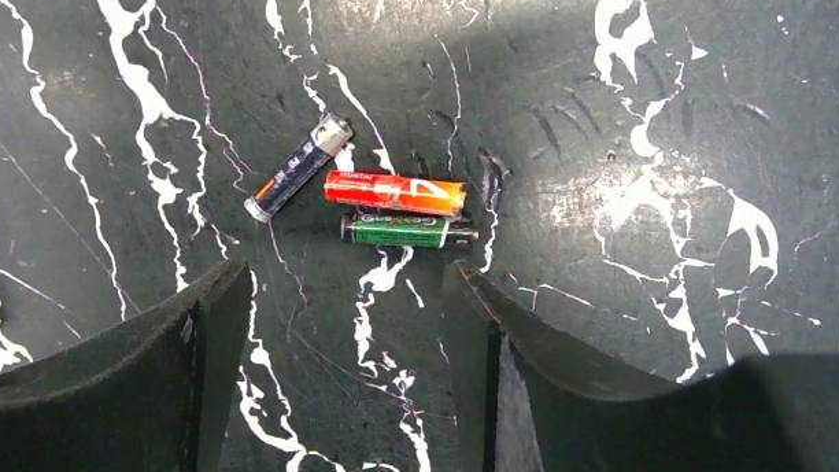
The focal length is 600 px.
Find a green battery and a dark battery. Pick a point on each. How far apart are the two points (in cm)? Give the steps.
Green battery: at (366, 228), depth ≈ 19.1 cm
Dark battery: at (331, 136), depth ≈ 18.4 cm
Difference across the image ≈ 3.1 cm
Depth difference = 19.1 - 18.4 = 0.7 cm
Distance = sqrt(difference across the image^2 + depth difference^2) = sqrt(3.1^2 + 0.7^2) = 3.2 cm
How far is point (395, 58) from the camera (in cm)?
18.2
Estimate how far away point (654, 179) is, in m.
0.180
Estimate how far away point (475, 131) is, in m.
0.185
